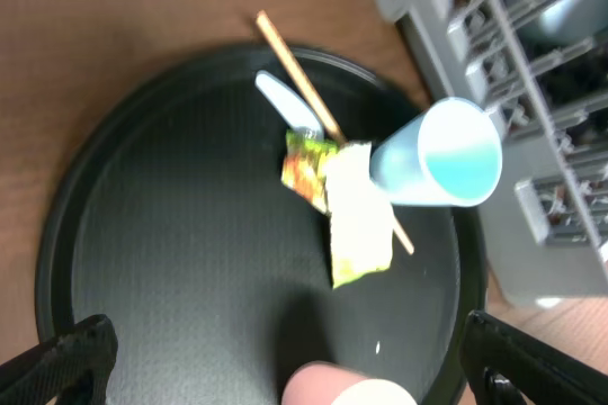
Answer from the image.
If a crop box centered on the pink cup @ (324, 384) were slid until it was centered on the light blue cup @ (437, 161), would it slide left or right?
Right.
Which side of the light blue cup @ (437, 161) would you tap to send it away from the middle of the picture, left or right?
Left.
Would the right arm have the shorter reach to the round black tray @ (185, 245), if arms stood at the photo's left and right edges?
No.
